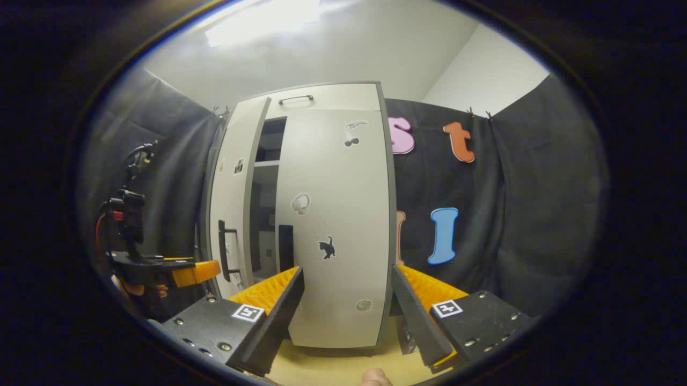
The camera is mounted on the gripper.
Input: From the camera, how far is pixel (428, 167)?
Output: 73.7 cm.
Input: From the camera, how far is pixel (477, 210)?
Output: 68.7 cm.
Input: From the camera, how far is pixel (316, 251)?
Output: 38.8 cm.
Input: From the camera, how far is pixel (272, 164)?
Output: 44.8 cm.
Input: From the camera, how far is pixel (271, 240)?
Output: 66.7 cm.
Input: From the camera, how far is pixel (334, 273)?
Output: 38.0 cm.
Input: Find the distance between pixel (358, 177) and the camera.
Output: 40.5 cm.
